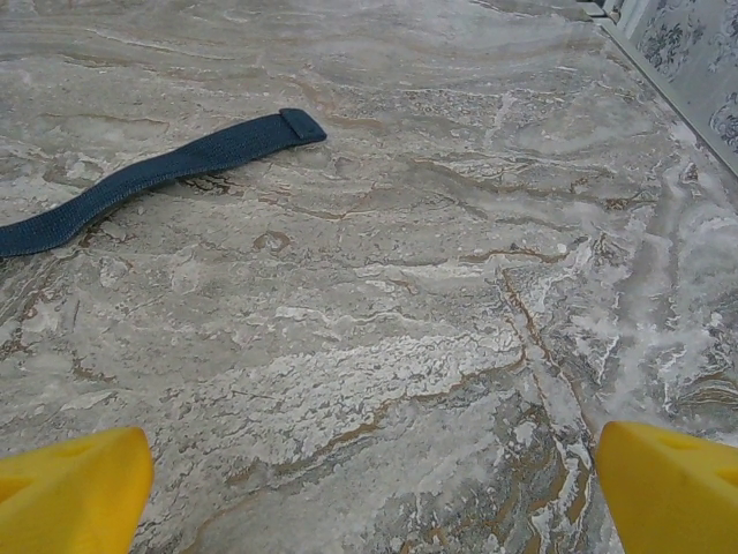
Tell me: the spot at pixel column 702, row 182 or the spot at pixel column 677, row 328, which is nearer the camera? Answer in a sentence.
The closer one is the spot at pixel column 677, row 328.
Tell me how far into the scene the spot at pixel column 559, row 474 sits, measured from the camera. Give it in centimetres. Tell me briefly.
Approximately 13.9 centimeters.
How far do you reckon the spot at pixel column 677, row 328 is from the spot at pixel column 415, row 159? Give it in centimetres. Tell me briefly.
Around 13.5 centimeters.
